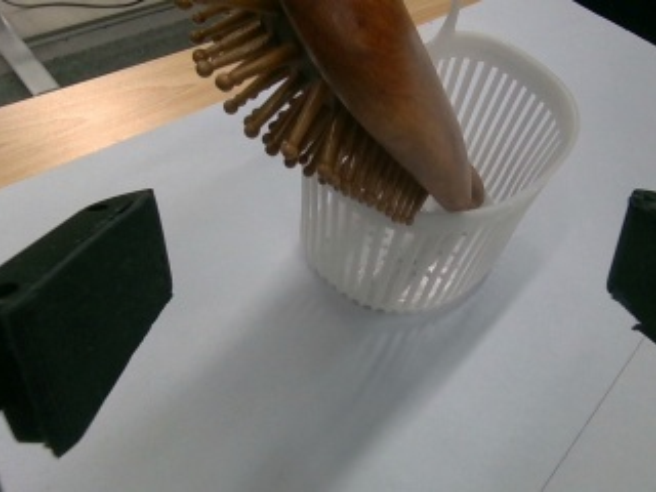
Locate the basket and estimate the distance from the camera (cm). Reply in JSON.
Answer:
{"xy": [460, 220], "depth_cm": 15.7}

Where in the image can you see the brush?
(361,97)

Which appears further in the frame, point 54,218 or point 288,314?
point 54,218

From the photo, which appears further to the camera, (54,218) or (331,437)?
(54,218)

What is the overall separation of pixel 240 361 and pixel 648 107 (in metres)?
0.406

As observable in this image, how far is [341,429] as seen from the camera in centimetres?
19.9

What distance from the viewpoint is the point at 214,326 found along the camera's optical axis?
0.223m

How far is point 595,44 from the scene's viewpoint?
432 mm

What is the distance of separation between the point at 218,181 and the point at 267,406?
0.465ft

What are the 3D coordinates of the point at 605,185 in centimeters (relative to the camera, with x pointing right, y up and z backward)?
(20.3, 4.4, -31.0)

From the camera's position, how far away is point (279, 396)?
20.6 centimetres

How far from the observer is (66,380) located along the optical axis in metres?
0.063

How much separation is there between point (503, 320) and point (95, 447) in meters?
0.202

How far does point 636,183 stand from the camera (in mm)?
313

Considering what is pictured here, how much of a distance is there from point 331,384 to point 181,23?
164.7 cm

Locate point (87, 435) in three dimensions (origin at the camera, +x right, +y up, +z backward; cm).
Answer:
(-9.9, -7.8, -19.1)

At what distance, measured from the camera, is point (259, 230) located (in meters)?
0.260

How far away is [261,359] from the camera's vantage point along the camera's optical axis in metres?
0.215

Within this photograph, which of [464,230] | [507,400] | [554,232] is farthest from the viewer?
[554,232]
